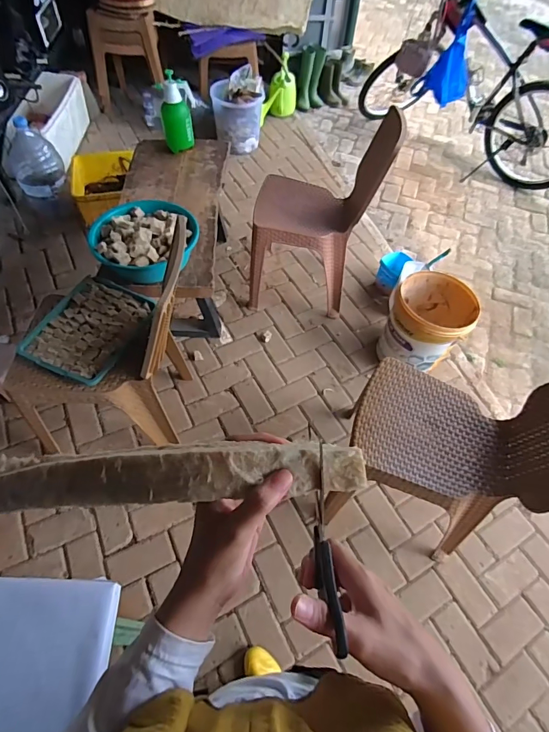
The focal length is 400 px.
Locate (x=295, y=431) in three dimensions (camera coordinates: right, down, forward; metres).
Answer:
(0.081, 0.252, 1.557)

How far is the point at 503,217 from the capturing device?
2442 millimetres

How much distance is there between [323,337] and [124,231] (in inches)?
36.53

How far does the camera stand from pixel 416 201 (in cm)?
251.8

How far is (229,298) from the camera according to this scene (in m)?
1.972

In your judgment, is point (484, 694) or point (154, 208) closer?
point (484, 694)

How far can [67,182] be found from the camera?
217.4cm

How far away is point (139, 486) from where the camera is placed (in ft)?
1.033

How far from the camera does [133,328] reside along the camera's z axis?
1248 mm

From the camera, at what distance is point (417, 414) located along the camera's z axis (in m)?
1.149

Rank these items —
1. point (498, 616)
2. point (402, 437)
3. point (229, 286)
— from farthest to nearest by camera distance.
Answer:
point (229, 286)
point (498, 616)
point (402, 437)

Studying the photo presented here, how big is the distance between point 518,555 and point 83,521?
146.0cm

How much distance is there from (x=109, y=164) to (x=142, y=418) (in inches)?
69.69

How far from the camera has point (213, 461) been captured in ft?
0.981

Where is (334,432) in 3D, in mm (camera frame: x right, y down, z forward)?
(231, 257, 1558)

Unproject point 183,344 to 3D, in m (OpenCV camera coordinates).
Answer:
(-0.402, -0.095, 1.781)

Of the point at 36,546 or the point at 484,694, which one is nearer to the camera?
the point at 484,694

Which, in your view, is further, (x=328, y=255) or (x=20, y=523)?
(x=328, y=255)

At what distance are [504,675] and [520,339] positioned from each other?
1.353 metres

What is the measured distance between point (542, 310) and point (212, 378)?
5.579 ft

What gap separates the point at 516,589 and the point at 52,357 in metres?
1.601

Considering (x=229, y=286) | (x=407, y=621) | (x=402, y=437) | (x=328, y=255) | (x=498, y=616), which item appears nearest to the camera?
(x=407, y=621)

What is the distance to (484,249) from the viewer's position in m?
2.278
